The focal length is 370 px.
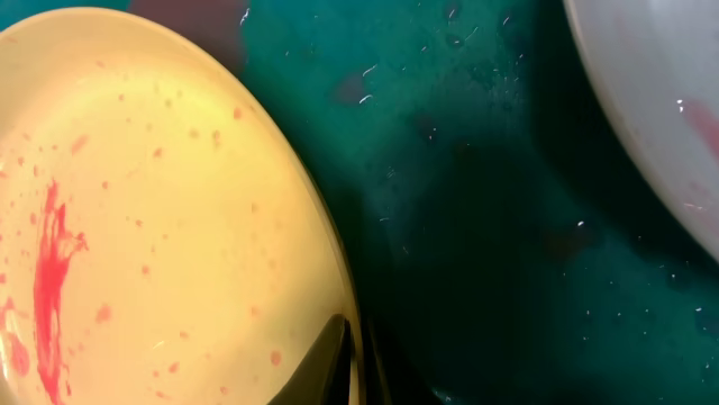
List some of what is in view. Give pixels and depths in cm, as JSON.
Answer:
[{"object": "plate", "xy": [147, 214], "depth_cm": 12.3}]

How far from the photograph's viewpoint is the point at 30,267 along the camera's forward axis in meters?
0.15

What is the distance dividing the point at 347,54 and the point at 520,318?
0.260 ft

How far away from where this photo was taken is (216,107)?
0.11m

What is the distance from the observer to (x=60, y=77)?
0.13m

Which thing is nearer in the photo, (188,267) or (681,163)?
(681,163)

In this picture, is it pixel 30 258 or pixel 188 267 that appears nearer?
pixel 188 267

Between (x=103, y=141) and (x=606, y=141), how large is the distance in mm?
152

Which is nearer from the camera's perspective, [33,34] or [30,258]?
[33,34]

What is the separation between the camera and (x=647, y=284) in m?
0.08

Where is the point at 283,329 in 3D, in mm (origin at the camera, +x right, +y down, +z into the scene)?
(-21, 37, 106)

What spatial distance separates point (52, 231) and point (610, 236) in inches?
7.39

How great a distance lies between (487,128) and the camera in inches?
3.38

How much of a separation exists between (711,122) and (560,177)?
2.6cm

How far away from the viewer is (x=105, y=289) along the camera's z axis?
0.13 meters

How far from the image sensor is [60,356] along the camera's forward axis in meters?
0.15

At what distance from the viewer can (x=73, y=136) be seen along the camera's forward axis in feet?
0.44

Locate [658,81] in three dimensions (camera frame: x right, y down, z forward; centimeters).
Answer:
(5.4, -2.1, 6.4)
